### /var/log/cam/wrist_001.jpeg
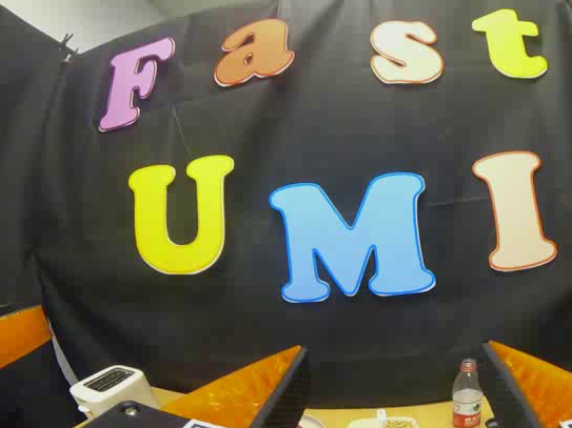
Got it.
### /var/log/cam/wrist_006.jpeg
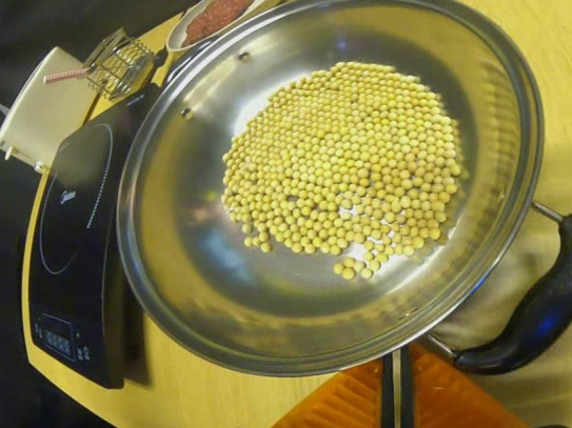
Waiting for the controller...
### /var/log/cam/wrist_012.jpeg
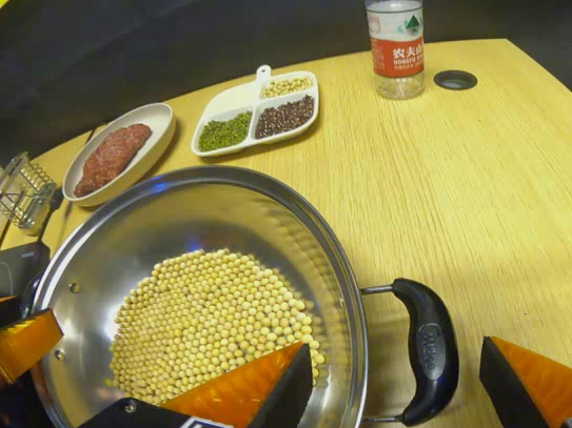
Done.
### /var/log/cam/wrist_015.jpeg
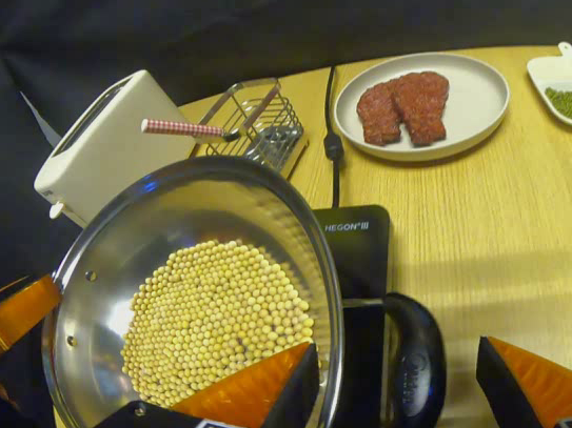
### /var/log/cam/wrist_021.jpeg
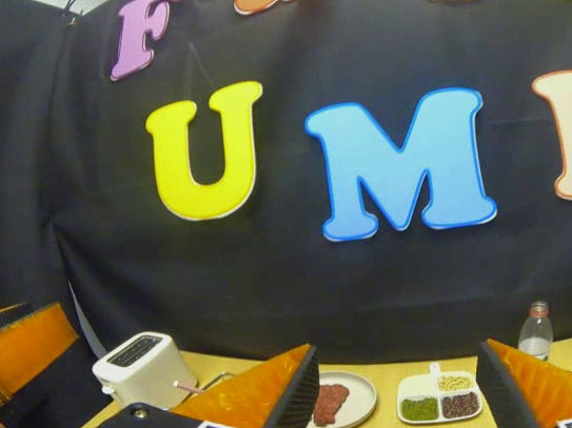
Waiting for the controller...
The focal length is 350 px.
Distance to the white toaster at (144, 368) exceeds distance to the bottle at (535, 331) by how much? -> 16 cm
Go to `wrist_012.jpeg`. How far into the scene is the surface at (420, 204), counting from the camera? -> 25 cm
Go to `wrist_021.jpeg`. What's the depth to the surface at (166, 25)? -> 74 cm
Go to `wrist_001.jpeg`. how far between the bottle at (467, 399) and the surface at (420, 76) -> 82 cm
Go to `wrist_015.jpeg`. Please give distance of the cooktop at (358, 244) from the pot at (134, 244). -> 19 cm
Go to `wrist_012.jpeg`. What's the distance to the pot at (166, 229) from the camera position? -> 28 cm
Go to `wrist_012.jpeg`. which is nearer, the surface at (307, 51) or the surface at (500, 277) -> the surface at (500, 277)
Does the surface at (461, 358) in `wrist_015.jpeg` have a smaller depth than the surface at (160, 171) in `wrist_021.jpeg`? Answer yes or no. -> yes
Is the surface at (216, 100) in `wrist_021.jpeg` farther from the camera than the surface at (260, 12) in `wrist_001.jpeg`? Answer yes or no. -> no
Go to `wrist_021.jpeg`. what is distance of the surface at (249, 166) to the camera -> 70 cm
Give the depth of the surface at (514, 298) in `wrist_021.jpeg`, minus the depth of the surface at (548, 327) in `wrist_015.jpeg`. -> 38 cm
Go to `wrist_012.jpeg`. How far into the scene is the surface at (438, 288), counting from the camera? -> 20 cm
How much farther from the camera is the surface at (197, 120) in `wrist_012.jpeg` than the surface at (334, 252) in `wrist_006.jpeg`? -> 28 cm
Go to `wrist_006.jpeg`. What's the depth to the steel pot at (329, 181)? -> 21 cm
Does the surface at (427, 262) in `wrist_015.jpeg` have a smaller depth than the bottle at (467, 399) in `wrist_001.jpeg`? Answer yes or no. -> yes
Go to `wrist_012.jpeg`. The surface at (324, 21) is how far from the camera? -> 43 cm
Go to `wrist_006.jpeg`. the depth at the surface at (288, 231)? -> 21 cm
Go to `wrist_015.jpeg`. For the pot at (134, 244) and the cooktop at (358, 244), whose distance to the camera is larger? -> the pot
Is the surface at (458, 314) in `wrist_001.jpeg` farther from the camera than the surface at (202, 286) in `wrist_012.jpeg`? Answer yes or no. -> yes
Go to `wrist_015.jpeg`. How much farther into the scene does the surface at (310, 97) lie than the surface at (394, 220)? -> 18 cm
